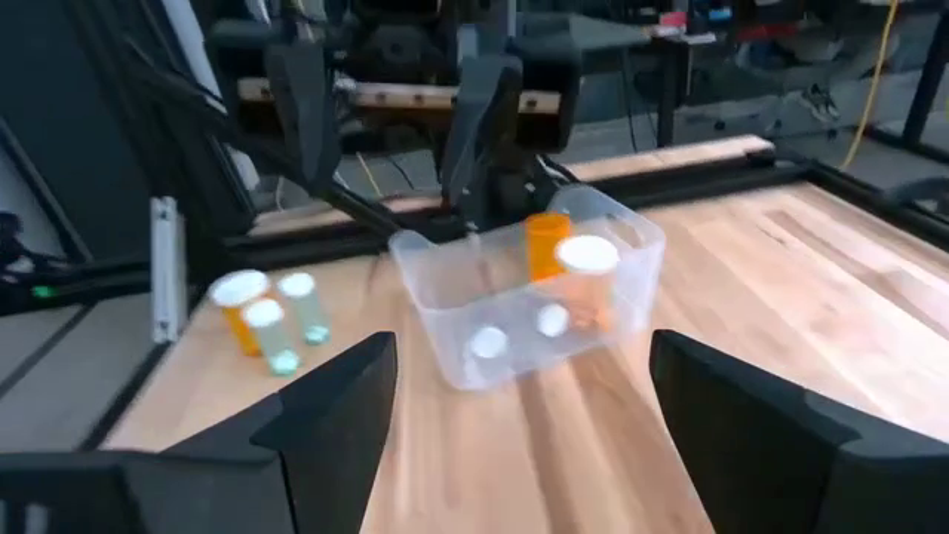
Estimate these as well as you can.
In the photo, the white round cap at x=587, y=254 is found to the right of the gripper.
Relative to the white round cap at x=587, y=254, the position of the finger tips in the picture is lower.
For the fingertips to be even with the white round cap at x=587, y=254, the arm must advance 10in.
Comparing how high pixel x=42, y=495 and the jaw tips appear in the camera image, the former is lower.
